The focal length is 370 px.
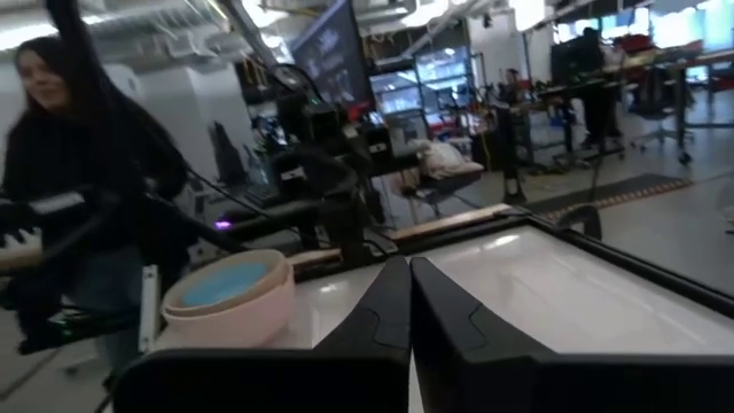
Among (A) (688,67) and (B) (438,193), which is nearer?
(B) (438,193)

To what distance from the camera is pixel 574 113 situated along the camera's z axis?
371.4cm

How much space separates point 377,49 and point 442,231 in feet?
13.24

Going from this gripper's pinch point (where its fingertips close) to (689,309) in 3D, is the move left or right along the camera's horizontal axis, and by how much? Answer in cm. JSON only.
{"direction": "right", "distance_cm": 35.7}

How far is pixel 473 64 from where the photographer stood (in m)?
4.38

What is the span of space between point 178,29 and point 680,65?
4665 millimetres

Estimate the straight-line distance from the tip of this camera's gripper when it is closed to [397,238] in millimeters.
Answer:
712

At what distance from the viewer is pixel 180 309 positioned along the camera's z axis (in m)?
0.48

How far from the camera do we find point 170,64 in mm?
3768

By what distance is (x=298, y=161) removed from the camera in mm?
534

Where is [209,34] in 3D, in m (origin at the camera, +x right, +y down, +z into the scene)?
(-1.593, -1.729, 3.692)

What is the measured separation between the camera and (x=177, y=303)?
51.2 cm

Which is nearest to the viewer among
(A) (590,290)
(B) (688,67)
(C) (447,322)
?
(C) (447,322)

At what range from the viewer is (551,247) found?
65.3cm

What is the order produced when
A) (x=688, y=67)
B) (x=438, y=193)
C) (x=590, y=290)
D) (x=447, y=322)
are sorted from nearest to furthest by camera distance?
(x=447, y=322) → (x=590, y=290) → (x=438, y=193) → (x=688, y=67)

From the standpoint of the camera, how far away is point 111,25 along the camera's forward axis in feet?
10.64

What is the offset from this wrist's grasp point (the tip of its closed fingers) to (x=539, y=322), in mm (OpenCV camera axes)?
(200, 123, 347)

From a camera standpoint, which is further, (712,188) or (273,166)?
(712,188)

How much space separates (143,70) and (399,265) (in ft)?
14.65

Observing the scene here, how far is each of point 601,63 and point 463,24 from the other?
1.60m

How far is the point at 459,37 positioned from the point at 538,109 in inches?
52.71

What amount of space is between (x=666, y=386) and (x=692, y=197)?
358.3 cm

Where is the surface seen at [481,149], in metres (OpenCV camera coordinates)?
(1.016, -0.527, 3.363)

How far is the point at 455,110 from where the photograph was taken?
4.38 metres

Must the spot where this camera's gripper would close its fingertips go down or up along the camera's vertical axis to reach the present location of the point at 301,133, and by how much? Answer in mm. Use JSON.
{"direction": "up", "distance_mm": 137}

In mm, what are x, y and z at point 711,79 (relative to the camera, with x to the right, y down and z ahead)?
(3199, -1197, 3442)

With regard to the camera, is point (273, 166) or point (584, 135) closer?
point (273, 166)
